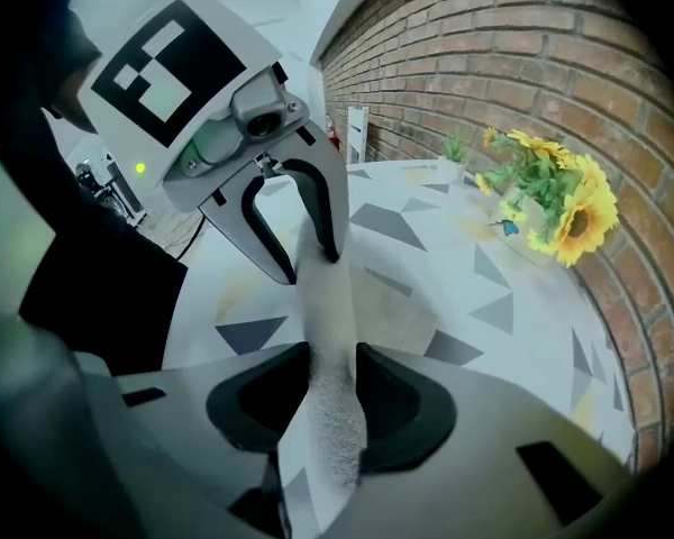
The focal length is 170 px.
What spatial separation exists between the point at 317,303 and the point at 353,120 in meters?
1.147

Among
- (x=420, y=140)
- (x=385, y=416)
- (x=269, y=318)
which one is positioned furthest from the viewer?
(x=420, y=140)

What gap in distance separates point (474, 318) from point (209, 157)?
0.246m

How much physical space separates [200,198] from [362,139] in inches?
36.78

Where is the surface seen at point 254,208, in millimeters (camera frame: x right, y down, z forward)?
(-59, -44, 110)

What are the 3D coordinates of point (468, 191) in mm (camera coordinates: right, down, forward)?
(282, -164, 289)

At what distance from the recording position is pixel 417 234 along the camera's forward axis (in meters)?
0.217

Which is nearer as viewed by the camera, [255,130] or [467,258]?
[255,130]

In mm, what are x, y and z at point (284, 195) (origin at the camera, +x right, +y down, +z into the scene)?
(-101, -143, 305)

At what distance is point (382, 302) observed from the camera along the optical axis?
0.162 metres

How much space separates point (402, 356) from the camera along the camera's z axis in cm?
7.9

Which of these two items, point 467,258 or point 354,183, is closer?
point 467,258

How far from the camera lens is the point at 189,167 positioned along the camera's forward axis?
0.067 metres

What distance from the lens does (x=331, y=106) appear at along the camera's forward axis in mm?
1350

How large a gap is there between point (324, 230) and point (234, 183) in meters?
0.075

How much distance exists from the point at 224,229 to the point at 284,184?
0.288 metres

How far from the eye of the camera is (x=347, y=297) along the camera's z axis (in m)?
0.137

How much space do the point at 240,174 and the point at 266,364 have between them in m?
0.109

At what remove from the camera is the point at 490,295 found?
6.02 inches

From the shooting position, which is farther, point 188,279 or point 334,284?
point 188,279

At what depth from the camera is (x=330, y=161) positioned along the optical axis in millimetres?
110

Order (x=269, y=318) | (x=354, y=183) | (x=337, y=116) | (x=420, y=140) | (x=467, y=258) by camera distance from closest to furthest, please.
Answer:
(x=269, y=318), (x=467, y=258), (x=354, y=183), (x=420, y=140), (x=337, y=116)

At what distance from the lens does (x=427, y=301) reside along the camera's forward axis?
15.8 cm
